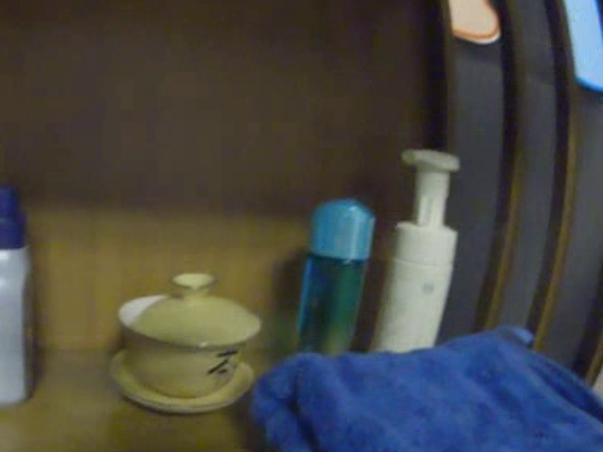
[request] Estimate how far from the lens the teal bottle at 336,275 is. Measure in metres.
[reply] 0.301 metres
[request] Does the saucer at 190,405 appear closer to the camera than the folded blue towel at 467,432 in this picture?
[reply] no
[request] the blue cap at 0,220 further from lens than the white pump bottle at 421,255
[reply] no
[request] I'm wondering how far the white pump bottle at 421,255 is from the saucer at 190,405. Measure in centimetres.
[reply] 18.6 centimetres
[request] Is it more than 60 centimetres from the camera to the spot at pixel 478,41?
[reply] no
